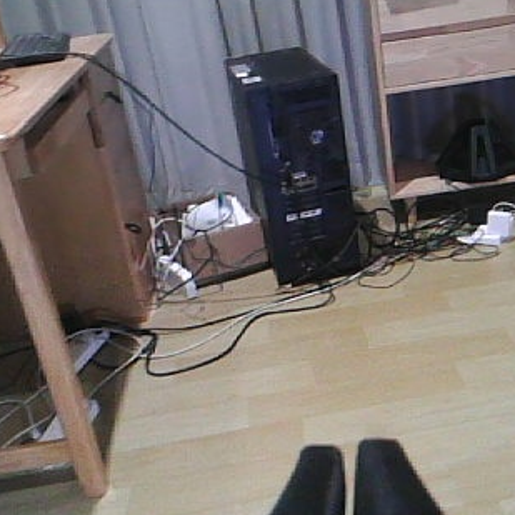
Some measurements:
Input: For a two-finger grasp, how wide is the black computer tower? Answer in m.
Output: 0.27 m.
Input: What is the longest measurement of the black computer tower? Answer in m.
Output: 0.73 m.
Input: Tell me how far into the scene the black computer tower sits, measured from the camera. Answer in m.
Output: 2.16 m.
